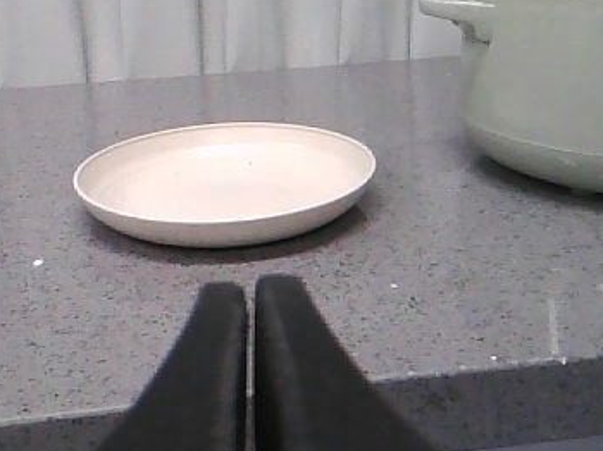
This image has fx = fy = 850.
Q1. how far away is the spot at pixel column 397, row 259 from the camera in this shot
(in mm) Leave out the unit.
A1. 484

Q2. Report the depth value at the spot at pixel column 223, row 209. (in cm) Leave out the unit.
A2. 54.6

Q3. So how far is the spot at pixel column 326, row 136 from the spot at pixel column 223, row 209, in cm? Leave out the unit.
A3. 10.9

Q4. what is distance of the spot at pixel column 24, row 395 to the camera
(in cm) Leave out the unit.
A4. 37.0

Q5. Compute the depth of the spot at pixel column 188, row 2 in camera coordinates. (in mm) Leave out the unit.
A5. 927

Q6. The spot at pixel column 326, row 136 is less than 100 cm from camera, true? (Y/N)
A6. Y

